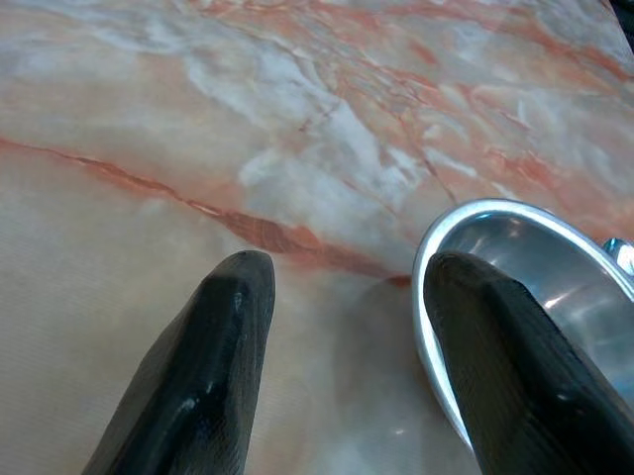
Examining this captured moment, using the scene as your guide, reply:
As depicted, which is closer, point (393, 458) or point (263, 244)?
point (393, 458)

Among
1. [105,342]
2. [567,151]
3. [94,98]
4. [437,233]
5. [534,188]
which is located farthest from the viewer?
[567,151]

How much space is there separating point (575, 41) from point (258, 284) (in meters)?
0.54

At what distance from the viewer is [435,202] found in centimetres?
23.2

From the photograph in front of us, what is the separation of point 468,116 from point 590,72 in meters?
0.23

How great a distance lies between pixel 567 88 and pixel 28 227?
439 mm

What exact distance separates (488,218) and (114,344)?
15.7 centimetres

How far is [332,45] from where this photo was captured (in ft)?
0.96

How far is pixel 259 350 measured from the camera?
81 millimetres

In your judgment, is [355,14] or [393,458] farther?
[355,14]

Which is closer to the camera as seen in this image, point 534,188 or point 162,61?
point 162,61

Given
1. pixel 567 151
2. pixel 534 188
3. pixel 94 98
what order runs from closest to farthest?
pixel 94 98 → pixel 534 188 → pixel 567 151

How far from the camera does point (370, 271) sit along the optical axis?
190mm

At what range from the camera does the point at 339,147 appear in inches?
9.13

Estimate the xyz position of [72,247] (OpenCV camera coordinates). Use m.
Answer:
(-0.097, 0.002, 0.154)

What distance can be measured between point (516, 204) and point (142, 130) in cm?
18.1

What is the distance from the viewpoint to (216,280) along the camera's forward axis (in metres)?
0.08

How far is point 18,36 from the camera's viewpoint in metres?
0.21

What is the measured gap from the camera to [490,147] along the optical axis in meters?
0.28

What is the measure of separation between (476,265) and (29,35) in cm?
25.3

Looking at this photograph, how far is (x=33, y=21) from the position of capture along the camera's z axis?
21.6cm

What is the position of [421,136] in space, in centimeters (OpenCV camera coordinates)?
(6.6, -7.0, 26.4)

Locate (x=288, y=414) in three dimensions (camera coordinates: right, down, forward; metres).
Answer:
(-0.012, 0.062, 0.144)
